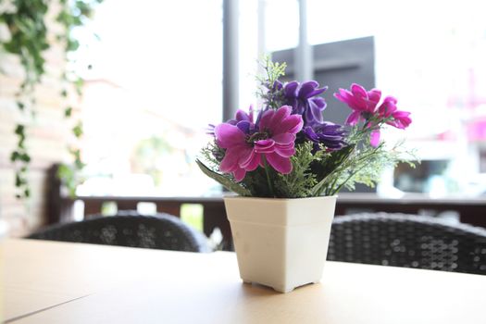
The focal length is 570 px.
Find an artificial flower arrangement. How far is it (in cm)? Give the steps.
Location: (303, 141)
Opposite edges: (197, 161), (410, 122)
Size in pixels = √((410 - 197)² + (161 - 122)²) = 217 px
Physical size ≈ 16.3 cm
Depth = focal length × physical size / size in pixels = 570 × 16.3 / 217 = 42.8 cm
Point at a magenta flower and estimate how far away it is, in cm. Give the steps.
Location: (259, 142)
Opposite edges: (219, 165), (302, 125)
Size in pixels = √((302 - 219)² + (165 - 125)²) = 92 px
Physical size ≈ 6.5 cm
Depth = focal length × physical size / size in pixels = 570 × 6.5 / 92 = 40.3 cm
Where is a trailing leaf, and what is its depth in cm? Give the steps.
Location: (223, 180)
Opposite edges: (195, 162), (249, 194)
Size in pixels = √((249 - 195)² + (194 - 162)²) = 63 px
Physical size ≈ 4.9 cm
Depth = focal length × physical size / size in pixels = 570 × 4.9 / 63 = 44.3 cm
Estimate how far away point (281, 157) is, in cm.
39.4
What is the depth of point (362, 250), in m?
0.661
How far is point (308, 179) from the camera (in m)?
0.415
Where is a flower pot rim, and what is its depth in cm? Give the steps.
Location: (277, 199)
Opposite edges: (223, 197), (337, 197)
Size in pixels = 337 - 223 = 114 px
Physical size ≈ 9.0 cm
Depth = focal length × physical size / size in pixels = 570 × 9.0 / 114 = 45.0 cm
